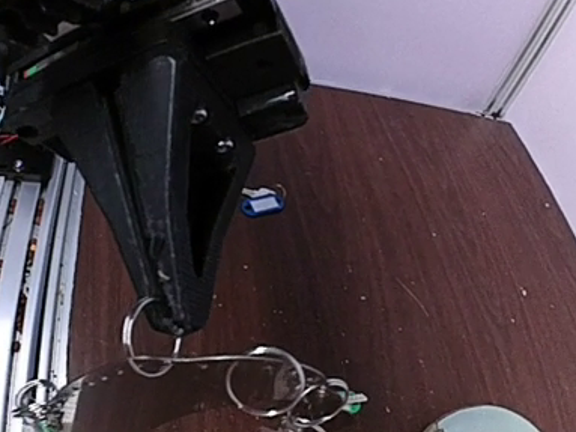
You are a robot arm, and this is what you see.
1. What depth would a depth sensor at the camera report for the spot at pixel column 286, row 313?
48.1 centimeters
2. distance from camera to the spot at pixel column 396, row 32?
77.5 centimeters
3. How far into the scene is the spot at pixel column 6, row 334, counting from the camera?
38.0 centimeters
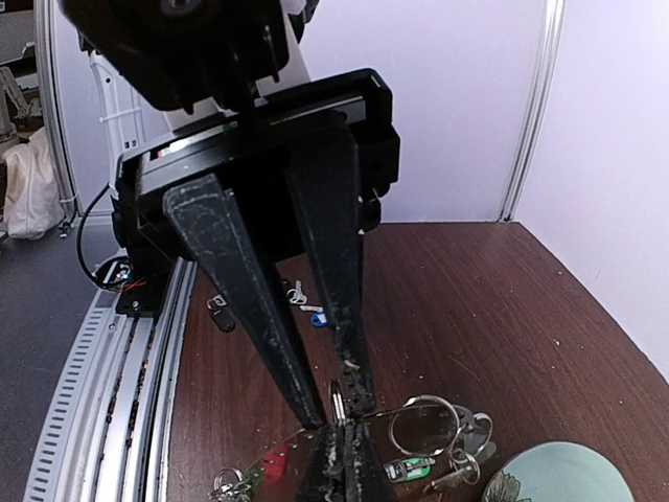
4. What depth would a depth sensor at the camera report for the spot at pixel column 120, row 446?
27.6 centimeters
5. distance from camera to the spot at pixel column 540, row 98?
65.8 centimeters
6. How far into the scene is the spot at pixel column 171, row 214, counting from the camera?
9.3 centimeters
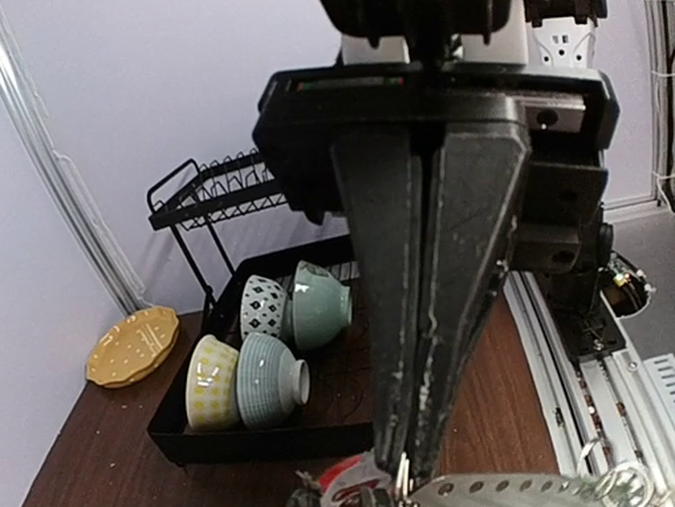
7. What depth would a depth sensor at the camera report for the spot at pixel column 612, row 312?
46.7 centimeters
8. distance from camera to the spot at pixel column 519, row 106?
10.0 centimeters
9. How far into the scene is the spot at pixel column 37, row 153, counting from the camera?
67.5 centimeters
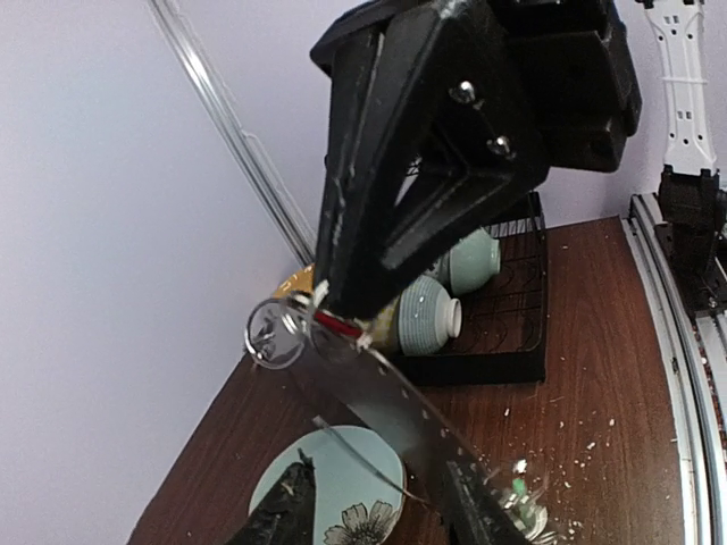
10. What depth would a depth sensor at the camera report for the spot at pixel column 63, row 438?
39.7 centimeters
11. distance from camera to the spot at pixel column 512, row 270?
57.3 centimeters
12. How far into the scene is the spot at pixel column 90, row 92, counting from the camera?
48.7 centimeters
